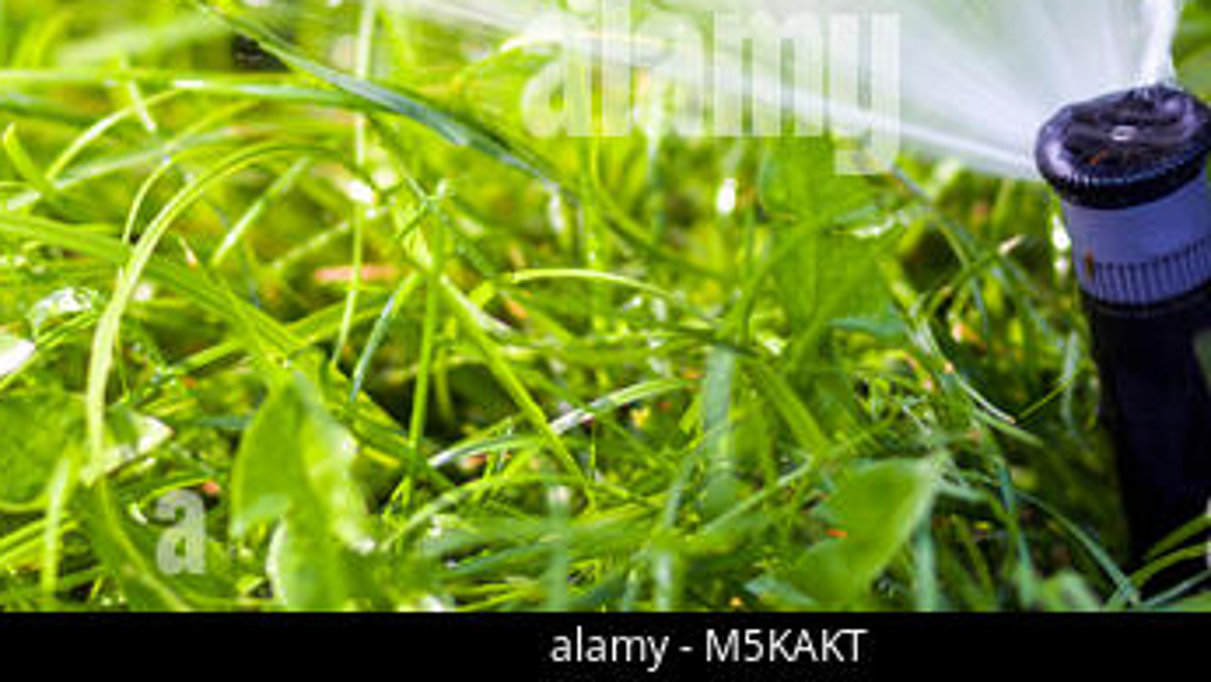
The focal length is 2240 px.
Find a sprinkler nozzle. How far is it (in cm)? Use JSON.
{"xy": [1146, 292], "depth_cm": 26.3}
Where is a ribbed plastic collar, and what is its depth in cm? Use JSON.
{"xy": [1125, 145], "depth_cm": 25.9}
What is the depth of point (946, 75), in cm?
33.2
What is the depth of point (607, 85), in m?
0.35
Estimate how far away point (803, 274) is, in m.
0.28
